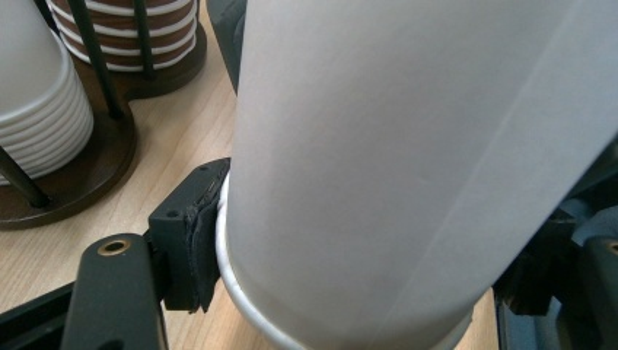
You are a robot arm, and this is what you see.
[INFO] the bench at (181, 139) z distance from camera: 21 centimetres
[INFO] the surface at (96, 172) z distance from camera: 17 centimetres
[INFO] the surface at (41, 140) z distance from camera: 15 centimetres
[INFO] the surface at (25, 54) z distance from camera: 13 centimetres
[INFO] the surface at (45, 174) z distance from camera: 16 centimetres
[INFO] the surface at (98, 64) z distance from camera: 16 centimetres
